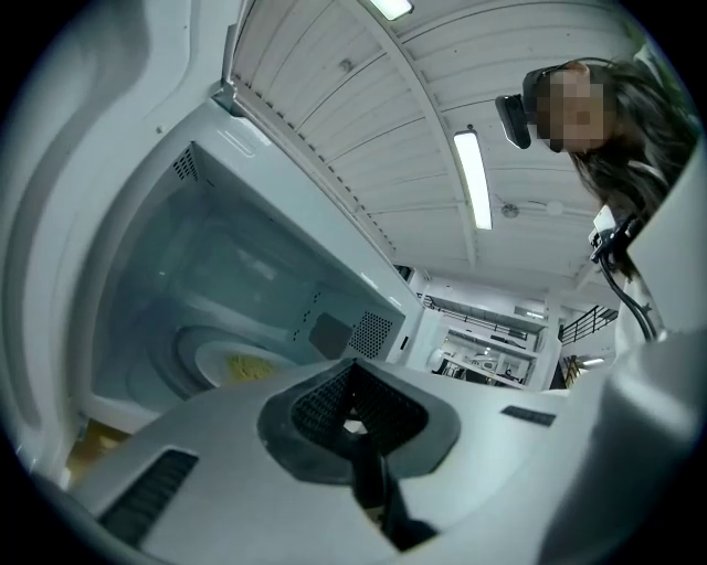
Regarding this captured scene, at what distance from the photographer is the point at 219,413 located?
0.042 meters

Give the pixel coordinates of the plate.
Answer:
(220, 360)

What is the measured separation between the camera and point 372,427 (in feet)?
0.258

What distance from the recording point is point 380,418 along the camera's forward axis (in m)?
0.075

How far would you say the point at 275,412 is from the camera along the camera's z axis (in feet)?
0.164

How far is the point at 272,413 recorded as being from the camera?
4.9 cm

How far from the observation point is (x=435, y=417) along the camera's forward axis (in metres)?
0.047

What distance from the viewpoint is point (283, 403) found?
5.6 centimetres
